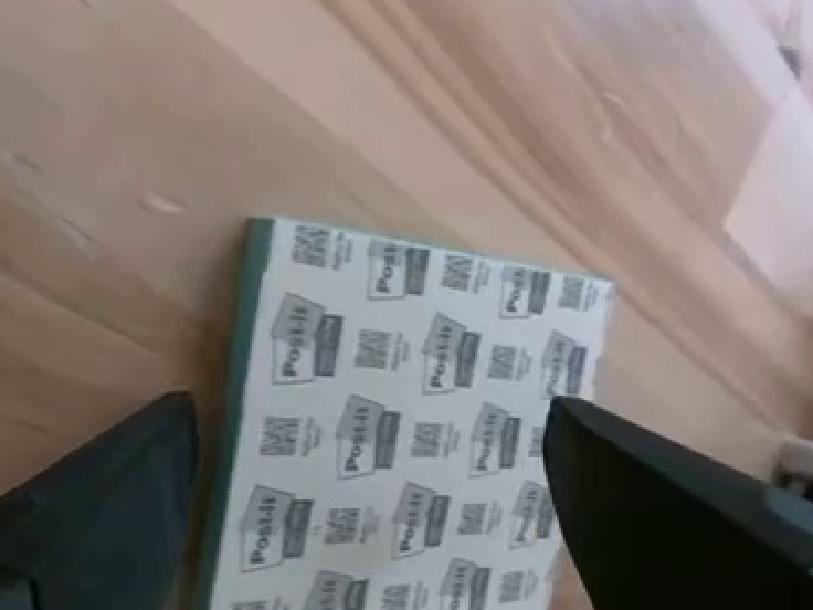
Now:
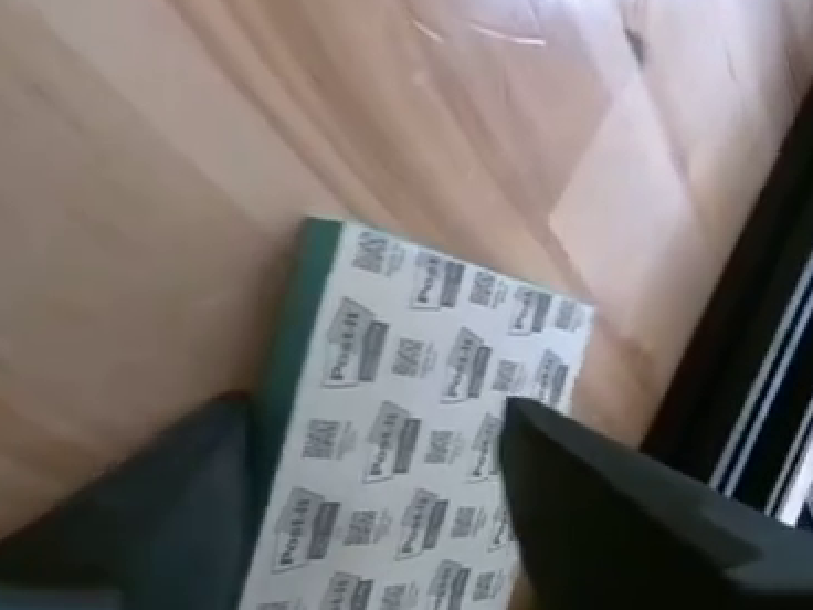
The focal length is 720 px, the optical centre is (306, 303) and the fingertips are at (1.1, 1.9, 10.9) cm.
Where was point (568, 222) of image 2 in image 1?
[742, 223]
